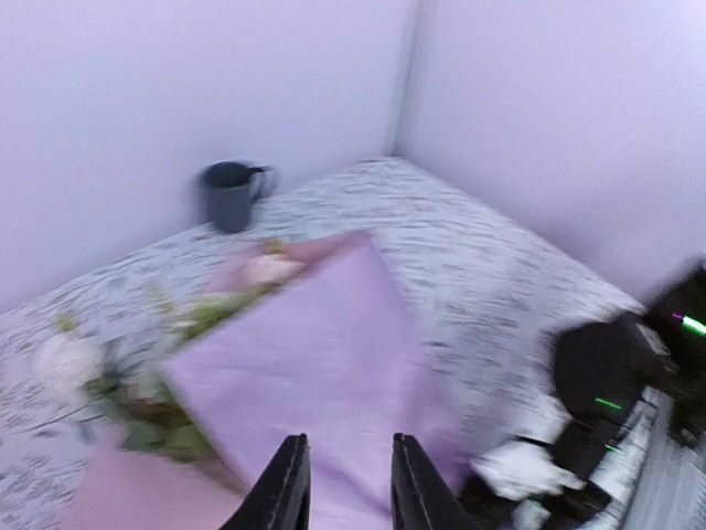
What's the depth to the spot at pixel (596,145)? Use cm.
54.5

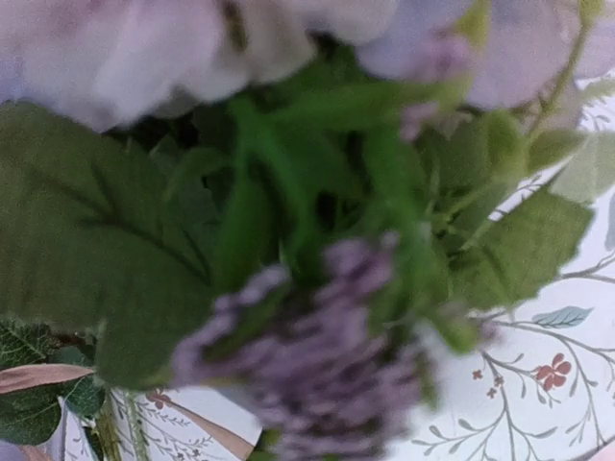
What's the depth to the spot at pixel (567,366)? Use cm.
9.1

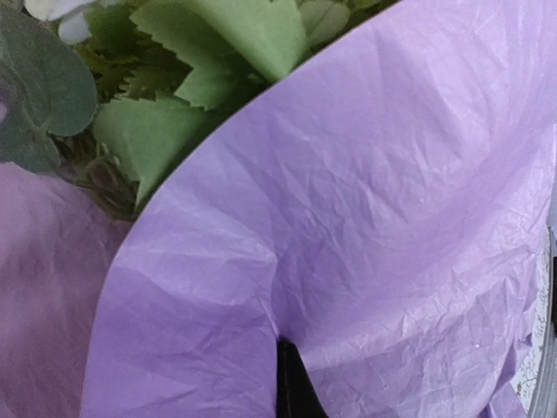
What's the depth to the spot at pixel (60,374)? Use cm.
6.5

